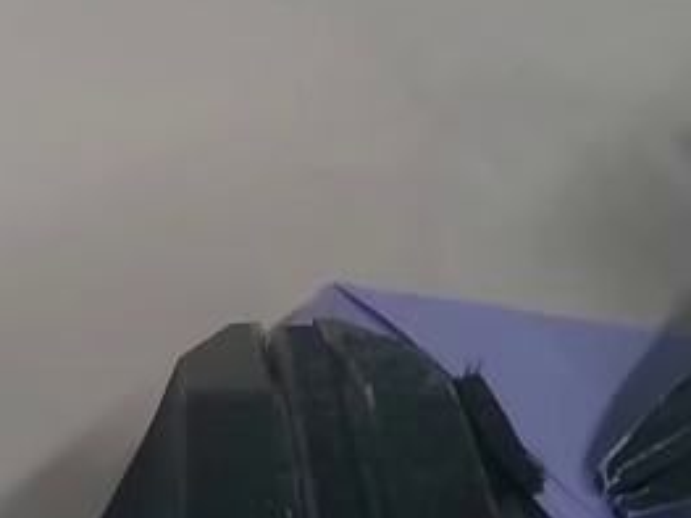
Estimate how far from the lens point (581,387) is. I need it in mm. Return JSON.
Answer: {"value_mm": 149}
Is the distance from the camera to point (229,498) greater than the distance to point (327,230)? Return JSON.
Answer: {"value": false}
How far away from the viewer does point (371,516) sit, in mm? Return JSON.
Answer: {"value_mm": 63}
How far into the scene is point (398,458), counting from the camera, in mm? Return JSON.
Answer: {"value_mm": 68}
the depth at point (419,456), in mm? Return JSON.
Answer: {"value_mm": 68}
